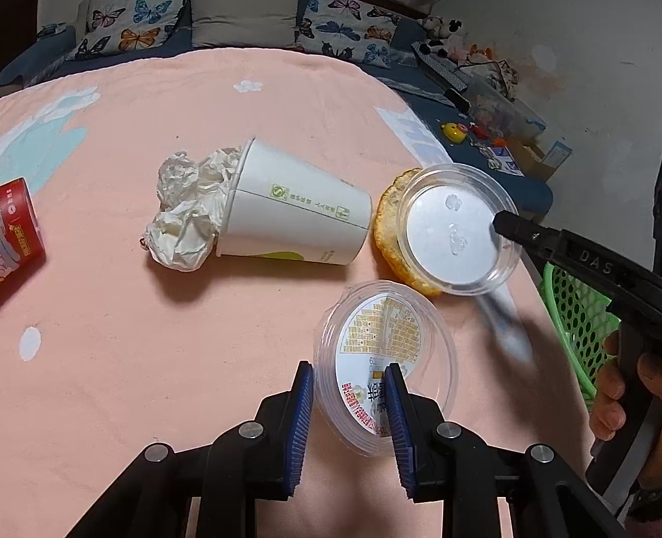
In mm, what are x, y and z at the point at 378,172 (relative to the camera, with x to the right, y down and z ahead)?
(48, -98, 308)

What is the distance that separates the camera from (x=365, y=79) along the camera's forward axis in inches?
18.20

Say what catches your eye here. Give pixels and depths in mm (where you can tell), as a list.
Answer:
- labelled clear lid (386, 349)
- paper cup (291, 216): 168 mm

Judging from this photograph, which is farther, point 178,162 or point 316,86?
point 316,86

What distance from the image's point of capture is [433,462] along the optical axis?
65 millimetres

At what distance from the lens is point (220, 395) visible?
149 mm

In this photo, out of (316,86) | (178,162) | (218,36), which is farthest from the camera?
(218,36)

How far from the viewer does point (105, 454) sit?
109mm

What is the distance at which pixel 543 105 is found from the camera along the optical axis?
1.284 metres

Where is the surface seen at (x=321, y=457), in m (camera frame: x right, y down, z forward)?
(-0.006, 0.098, 0.144)

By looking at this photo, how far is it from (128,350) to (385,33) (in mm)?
2144

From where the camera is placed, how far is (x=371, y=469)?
0.146 meters

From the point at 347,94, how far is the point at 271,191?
332mm

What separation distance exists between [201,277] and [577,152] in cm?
176.3

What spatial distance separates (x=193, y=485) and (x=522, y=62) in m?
2.139

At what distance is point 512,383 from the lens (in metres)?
0.208

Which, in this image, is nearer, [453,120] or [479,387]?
[479,387]

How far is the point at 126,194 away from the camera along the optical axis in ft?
0.667
